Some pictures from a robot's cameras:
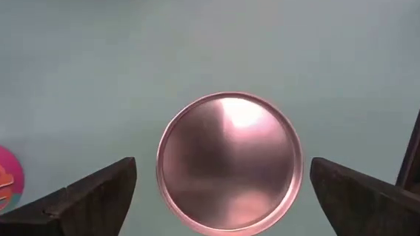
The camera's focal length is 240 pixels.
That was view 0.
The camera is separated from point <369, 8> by 22.9 cm.
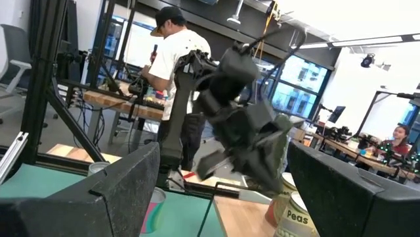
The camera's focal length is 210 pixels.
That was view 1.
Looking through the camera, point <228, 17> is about 368.2 cm away.
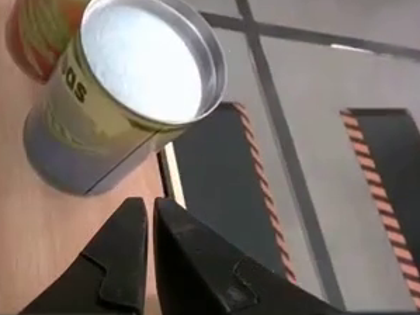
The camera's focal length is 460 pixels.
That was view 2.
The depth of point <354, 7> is 256.1 cm.
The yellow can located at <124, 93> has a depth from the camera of 17.2 cm.
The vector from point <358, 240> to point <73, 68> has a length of 180.9 cm.
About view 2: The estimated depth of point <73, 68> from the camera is 17.6 cm.
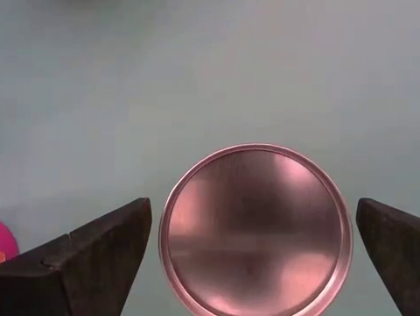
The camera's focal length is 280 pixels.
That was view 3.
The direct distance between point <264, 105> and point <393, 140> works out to 9.7 cm.
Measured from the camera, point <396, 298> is 8.2 cm away.
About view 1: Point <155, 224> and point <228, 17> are 376.2 cm apart.
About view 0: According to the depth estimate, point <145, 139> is 20.4 cm from the camera.
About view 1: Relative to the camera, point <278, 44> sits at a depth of 405.2 cm.
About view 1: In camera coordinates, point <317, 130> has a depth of 386.8 cm.
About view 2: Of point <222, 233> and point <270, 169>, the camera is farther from point <270, 169>.
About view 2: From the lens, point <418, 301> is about 189.2 cm away.
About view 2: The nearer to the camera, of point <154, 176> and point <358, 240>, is point <154, 176>.
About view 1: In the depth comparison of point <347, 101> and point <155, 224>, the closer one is point <155, 224>.
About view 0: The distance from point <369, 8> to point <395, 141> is 12.8 cm.
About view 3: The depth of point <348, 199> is 19.5 cm.
